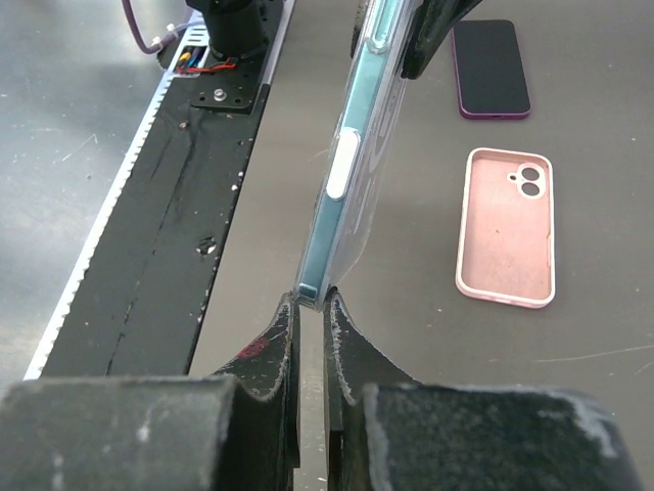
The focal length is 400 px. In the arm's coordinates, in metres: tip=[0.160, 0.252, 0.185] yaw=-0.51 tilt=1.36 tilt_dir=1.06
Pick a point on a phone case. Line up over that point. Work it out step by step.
Phone case: at (505, 261)
Going straight down, the gripper lands at: (316, 303)
Gap right in the picture ≈ 0.153 m
Gap up in the picture ≈ 0.096 m
Picture right, in the arm's axes = (cos(yaw), sin(yaw)) = (cos(-0.51), sin(-0.51)) = (0.873, -0.488)
Picture up, in the arm's axes = (-sin(yaw), cos(yaw)) = (0.488, 0.873)
Move = gap right * picture right + gap up * picture up = 0.153 * (0.873, -0.488) + 0.096 * (0.488, 0.873) = (0.180, 0.009) m
Goal = tip + move = (0.160, 0.252) + (0.180, 0.009) = (0.340, 0.261) m
Distance to move = sqrt(0.180^2 + 0.009^2) = 0.180 m
Lined up to begin with (within 0.02 m)? 0.180 >= 0.02, so no
